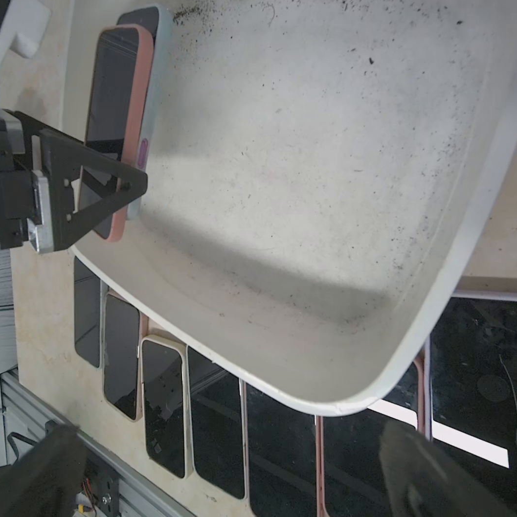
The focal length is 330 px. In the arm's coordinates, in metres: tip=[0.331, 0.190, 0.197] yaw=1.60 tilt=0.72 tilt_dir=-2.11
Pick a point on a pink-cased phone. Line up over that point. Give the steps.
Pink-cased phone: pixel (117, 92)
Spot straight below the gripper: (382, 292)
Offset right in the picture ≈ -0.171 m
Offset up in the picture ≈ 0.136 m
Picture right, in the arm's axes = (cos(yaw), sin(yaw)) = (cos(1.60), sin(1.60)) = (-0.029, 1.000)
Picture up, in the arm's axes = (-sin(yaw), cos(yaw)) = (-1.000, -0.029)
Move = offset right × picture right + offset up × picture up = -0.171 × (-0.029, 1.000) + 0.136 × (-1.000, -0.029) = (-0.131, -0.175) m
Goal = tip + move = (0.331, 0.190) + (-0.131, -0.175) = (0.200, 0.015) m
Distance to move = √((-0.131)² + (-0.175)²) = 0.219 m
Lined up to begin with (within 0.02 m)? 0.219 ≥ 0.02, so no
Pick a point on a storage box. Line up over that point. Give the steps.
Storage box: pixel (508, 142)
Spot straight below the gripper: (382, 292)
Offset right in the picture ≈ 0.061 m
Offset up in the picture ≈ 0.083 m
Picture right, in the arm's axes = (cos(yaw), sin(yaw)) = (cos(1.60), sin(1.60)) = (-0.029, 1.000)
Picture up, in the arm's axes = (-sin(yaw), cos(yaw)) = (-1.000, -0.029)
Move = offset right × picture right + offset up × picture up = 0.061 × (-0.029, 1.000) + 0.083 × (-1.000, -0.029) = (-0.085, 0.059) m
Goal = tip + move = (0.331, 0.190) + (-0.085, 0.059) = (0.246, 0.249) m
Distance to move = √((-0.085)² + 0.059²) = 0.103 m
Lined up to begin with (within 0.02 m)? 0.103 ≥ 0.02, so no
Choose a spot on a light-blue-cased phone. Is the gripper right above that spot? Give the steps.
Light-blue-cased phone: pixel (155, 83)
Spot straight below the gripper: (382, 292)
Offset right in the picture ≈ -0.146 m
Offset up in the picture ≈ 0.141 m
Picture right, in the arm's axes = (cos(yaw), sin(yaw)) = (cos(1.60), sin(1.60)) = (-0.029, 1.000)
Picture up, in the arm's axes = (-sin(yaw), cos(yaw)) = (-1.000, -0.029)
Move = offset right × picture right + offset up × picture up = -0.146 × (-0.029, 1.000) + 0.141 × (-1.000, -0.029) = (-0.137, -0.150) m
Goal = tip + move = (0.331, 0.190) + (-0.137, -0.150) = (0.194, 0.040) m
Distance to move = √((-0.137)² + (-0.150)²) = 0.203 m
Lined up (within 0.02 m)? 0.203 ≥ 0.02, so no
